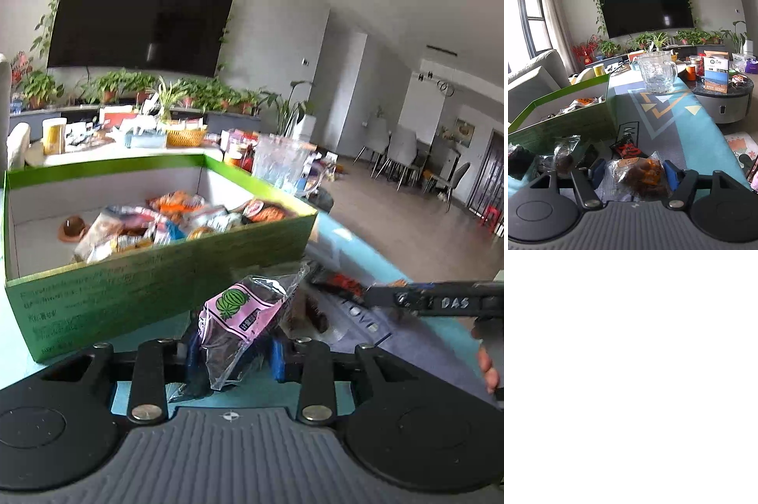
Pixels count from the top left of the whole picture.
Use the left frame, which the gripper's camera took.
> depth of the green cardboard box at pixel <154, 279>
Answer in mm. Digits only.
185
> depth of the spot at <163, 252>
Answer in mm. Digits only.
180
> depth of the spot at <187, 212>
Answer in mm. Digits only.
284
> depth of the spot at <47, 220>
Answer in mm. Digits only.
280
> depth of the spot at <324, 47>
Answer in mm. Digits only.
3302
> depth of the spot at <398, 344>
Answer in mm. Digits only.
249
